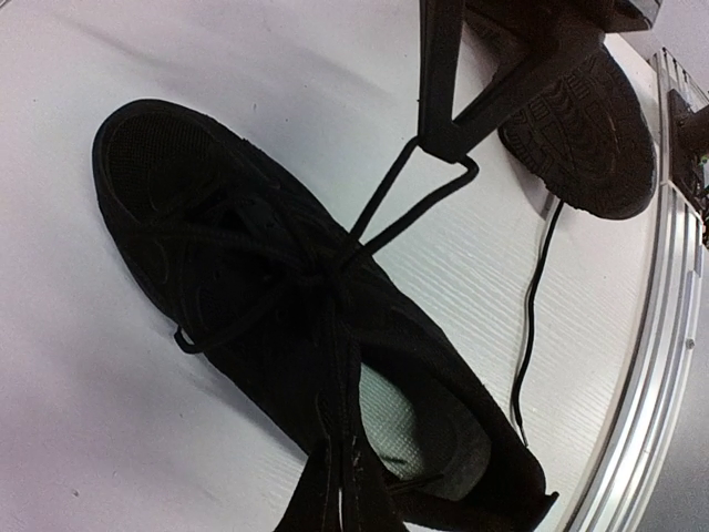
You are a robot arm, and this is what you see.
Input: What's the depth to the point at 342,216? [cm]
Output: 23.5 centimetres
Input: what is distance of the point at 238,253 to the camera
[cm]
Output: 13.7 centimetres
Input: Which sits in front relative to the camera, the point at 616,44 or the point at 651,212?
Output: the point at 651,212
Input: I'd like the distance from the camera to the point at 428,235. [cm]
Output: 24.5 centimetres
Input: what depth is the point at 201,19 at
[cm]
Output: 24.9 centimetres
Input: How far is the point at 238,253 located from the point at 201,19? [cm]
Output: 23.6 centimetres
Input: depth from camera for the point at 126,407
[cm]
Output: 18.1 centimetres
